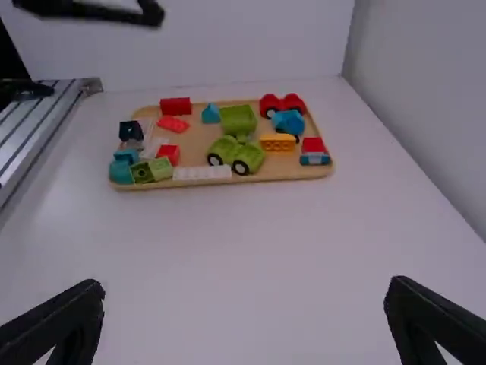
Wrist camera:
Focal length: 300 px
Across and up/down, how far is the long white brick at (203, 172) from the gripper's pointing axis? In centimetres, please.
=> The sideways and vertical offset from the gripper's axis to the long white brick at (203, 172) is 7 centimetres to the left and 12 centimetres down.
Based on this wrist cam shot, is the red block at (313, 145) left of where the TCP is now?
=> No
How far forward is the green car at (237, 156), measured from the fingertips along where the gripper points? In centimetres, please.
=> 39 centimetres along the approach axis.
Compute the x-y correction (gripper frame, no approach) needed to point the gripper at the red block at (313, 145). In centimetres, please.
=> The alignment correction needed for the red block at (313, 145) in the end effector's frame is 12 centimetres to the right and 9 centimetres down.
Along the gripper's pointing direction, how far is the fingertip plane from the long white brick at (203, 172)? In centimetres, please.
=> Roughly 38 centimetres ahead of the tips.
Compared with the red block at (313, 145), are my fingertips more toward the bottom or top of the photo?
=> The fingertips are closer to the bottom edge than the red block at (313, 145).
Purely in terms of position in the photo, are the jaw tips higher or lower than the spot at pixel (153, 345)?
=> The jaw tips are higher in the photo.
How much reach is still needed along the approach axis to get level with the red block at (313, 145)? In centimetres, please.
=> The red block at (313, 145) is 43 centimetres ahead.
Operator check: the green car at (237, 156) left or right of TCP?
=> Confirmed: left.
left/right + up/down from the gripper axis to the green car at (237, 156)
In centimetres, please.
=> In the gripper's frame, pointing the fingers straight at the green car at (237, 156) calls for a shift of 1 centimetre to the left and 10 centimetres down.
